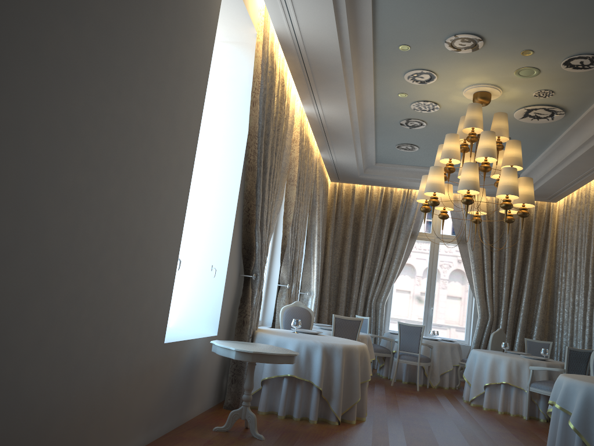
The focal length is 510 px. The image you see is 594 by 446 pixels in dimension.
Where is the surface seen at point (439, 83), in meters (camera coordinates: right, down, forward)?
(1.91, -1.85, 6.87)

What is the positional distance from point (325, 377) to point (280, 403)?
1.83 feet

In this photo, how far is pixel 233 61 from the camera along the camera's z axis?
590 cm

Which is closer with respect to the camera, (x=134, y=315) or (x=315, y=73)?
(x=134, y=315)

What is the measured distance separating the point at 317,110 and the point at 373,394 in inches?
172

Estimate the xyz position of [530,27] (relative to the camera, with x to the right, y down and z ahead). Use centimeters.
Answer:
(241, -202, 531)

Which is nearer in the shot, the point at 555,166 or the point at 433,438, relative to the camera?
the point at 433,438

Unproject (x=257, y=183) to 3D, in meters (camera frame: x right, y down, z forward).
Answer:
(-0.44, -0.45, 5.79)

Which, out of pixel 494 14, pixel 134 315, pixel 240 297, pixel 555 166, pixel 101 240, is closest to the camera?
pixel 101 240

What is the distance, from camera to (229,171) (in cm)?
568

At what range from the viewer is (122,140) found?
10.3 feet

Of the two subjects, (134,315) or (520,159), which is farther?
(520,159)

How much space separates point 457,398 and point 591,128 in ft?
15.4

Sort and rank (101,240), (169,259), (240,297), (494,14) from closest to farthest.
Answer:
(101,240) < (169,259) < (494,14) < (240,297)

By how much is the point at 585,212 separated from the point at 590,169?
134cm

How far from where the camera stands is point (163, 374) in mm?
4115

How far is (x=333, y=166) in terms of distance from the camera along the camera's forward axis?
1072 centimetres

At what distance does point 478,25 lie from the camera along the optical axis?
5402 mm

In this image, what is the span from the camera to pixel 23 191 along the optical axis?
2330 mm

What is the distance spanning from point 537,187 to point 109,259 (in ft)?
30.7

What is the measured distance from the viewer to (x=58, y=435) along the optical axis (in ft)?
9.17

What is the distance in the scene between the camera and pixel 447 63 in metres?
6.30

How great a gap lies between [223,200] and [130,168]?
239 cm
